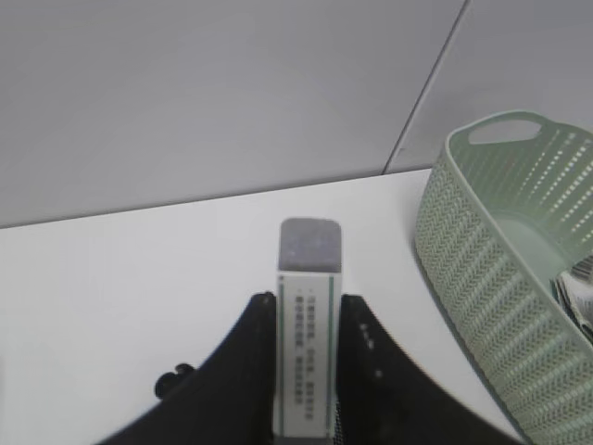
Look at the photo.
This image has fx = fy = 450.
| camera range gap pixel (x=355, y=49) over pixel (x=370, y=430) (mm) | 198 |
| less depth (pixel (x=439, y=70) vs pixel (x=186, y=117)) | pixel (x=186, y=117) |
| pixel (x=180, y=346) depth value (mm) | 249 |
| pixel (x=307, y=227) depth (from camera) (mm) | 102 |
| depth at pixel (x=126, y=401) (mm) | 226 |
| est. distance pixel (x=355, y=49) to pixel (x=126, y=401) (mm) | 227 |
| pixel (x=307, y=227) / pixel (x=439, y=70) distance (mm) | 251 |
